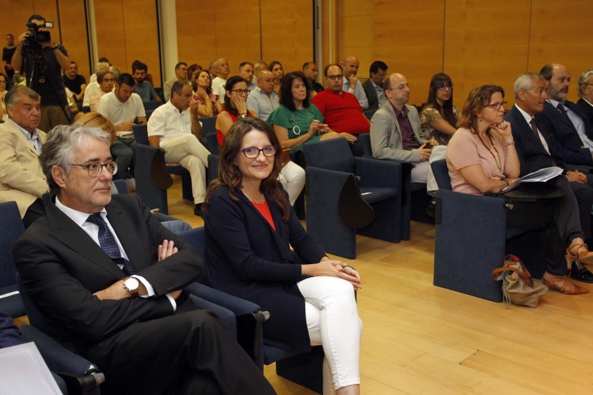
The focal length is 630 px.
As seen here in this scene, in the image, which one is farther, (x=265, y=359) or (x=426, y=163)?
(x=426, y=163)

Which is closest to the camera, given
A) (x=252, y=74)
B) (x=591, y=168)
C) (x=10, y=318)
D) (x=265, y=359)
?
(x=10, y=318)

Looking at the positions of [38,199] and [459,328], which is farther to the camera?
[459,328]

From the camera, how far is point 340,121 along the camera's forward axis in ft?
20.4

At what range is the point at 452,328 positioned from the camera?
11.6ft

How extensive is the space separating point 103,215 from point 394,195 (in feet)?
9.75

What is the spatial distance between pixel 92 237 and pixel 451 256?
2.50 metres

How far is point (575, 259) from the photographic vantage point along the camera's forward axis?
165 inches

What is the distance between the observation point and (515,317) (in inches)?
145

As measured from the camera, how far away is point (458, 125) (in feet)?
13.7

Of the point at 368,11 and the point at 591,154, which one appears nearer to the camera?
the point at 591,154

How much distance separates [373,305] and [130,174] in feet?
12.0

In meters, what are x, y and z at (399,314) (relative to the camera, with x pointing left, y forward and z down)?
(-0.61, 3.74, 0.70)

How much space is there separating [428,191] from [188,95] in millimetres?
2820

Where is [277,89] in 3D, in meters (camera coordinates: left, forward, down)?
(0.31, 10.05, -1.73)

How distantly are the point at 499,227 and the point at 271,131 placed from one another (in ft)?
5.81

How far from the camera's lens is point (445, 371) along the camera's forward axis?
308 centimetres

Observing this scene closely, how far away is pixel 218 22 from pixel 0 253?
384 inches

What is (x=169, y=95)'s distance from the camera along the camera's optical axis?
974cm

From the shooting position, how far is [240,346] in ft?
7.07

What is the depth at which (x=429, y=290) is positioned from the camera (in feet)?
13.5

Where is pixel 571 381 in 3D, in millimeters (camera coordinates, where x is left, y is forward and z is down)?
(-1302, 2965, 872)

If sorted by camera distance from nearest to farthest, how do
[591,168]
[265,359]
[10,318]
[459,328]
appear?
[10,318] < [265,359] < [459,328] < [591,168]
